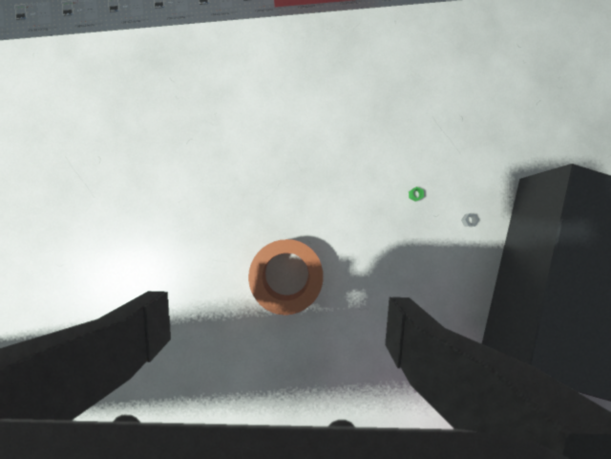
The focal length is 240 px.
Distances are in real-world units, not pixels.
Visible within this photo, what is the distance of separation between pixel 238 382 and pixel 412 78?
0.884ft

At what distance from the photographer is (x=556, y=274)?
151 mm

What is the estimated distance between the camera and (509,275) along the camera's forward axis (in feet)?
0.58

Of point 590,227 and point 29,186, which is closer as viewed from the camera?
point 590,227

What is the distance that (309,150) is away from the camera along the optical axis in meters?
0.19

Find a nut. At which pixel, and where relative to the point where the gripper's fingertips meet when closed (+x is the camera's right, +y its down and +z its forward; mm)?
[418,190], offset (100, -70, 78)

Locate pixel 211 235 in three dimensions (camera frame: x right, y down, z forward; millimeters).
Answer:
(-70, 5, 182)

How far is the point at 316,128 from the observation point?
19.0cm

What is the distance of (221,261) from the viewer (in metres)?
0.18

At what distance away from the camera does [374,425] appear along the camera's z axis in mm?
179

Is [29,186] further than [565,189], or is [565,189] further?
[29,186]

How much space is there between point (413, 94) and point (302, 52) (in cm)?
9.5

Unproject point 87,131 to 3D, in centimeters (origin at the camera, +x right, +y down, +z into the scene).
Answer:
(-16.4, -7.4, 18.3)

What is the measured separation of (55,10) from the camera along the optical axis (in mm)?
1074

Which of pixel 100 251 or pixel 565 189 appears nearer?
pixel 565 189

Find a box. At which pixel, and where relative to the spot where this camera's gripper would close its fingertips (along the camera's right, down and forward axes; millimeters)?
[558, 279], offset (169, -9, 41)

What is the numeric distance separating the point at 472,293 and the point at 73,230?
0.992 ft

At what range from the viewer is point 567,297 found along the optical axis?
0.15 metres

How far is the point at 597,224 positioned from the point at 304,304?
7.64 inches
